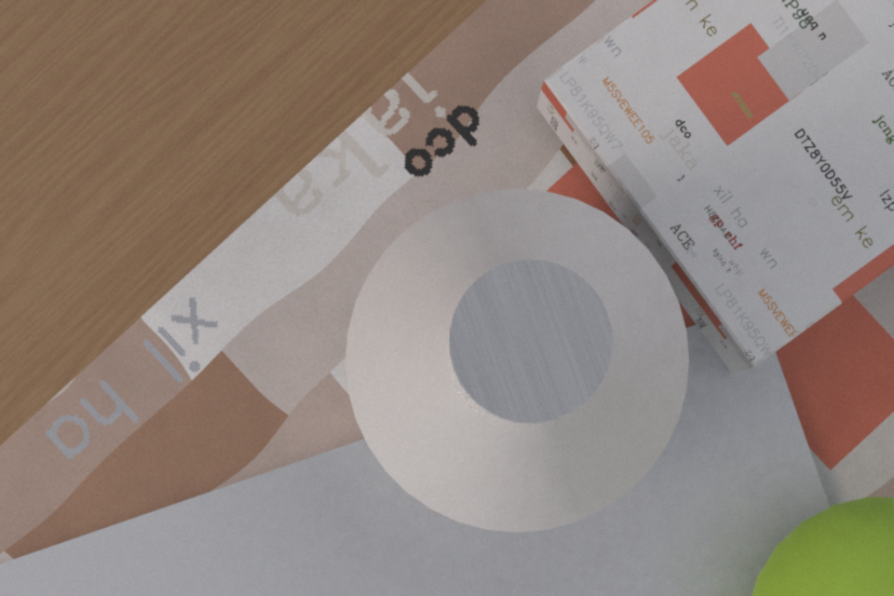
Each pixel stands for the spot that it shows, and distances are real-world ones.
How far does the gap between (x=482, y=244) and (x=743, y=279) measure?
16.8 centimetres

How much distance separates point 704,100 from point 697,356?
0.300 ft

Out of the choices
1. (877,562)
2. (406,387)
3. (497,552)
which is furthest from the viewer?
(497,552)

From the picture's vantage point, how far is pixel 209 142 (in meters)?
1.75

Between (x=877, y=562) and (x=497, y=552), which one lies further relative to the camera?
(x=497, y=552)

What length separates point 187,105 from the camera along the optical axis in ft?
5.73

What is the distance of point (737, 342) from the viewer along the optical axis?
2.611 ft

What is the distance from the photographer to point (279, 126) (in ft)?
5.73

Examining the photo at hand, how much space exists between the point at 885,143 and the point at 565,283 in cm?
25.9

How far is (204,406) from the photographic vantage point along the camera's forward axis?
861mm

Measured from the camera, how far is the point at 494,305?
1.833 feet

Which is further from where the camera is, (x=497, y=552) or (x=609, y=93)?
(x=497, y=552)

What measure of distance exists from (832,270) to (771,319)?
20mm

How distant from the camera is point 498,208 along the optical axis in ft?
2.18

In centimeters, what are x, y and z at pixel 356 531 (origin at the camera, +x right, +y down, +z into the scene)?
(-2.6, 6.6, 85.7)

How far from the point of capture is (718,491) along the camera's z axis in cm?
85.7

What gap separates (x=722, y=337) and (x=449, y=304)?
0.674ft

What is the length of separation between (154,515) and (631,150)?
175 mm

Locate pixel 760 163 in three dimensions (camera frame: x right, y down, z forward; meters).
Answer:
(0.082, -0.035, 0.798)

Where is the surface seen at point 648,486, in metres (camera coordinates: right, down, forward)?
(0.057, 0.053, 0.858)

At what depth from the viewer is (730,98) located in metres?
0.80

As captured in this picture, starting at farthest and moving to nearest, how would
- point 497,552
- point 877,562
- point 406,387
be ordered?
point 497,552
point 877,562
point 406,387

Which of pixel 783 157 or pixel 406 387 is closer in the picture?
pixel 406 387
